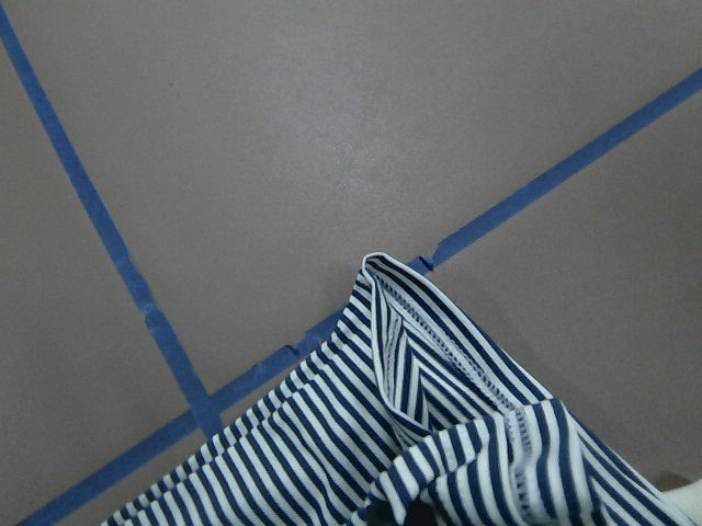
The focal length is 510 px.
Estimate the distance between the camera and pixel (83, 93). In inches, please. -> Looks like 12.4 in.
How far are pixel (251, 109) and pixel (147, 387) from each other (inches)? -> roughly 6.5 in
Where along the depth axis is pixel (259, 473), counting from the camera (inches)? -> 8.4 in.
how much behind pixel (147, 387) is pixel (250, 144)
In inches, please. -> Pixel (250, 144) sits 2.0 in further back.
depth of pixel (251, 109)
In inches, please. -> The depth is 11.8 in.
Can you measure pixel (250, 144) to pixel (223, 393) (inches)? -> It's about 5.5 in.
How much is the distance from pixel (259, 473) to pixel (442, 389) (inches)? -> ~3.4 in
please estimate depth for pixel (223, 393)
In inches, please. -> Somewhere near 9.3 in.
